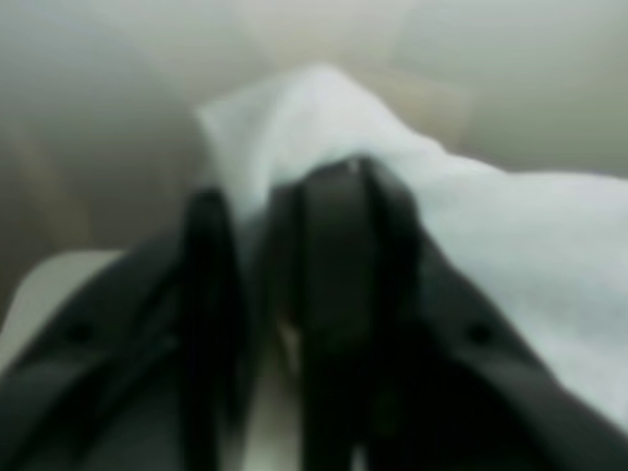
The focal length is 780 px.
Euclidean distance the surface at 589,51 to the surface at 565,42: 2.3 cm.
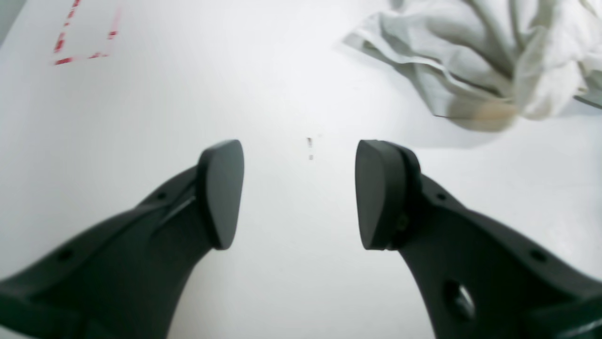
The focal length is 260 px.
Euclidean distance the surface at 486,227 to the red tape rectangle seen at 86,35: 46.7 cm.
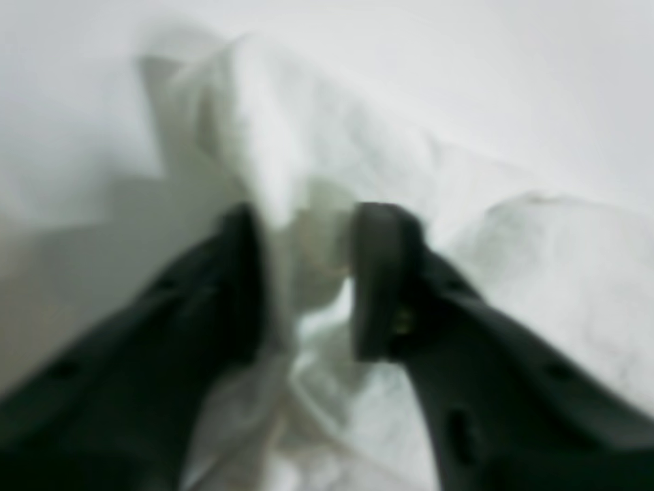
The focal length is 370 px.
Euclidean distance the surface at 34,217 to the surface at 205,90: 5.6 cm.
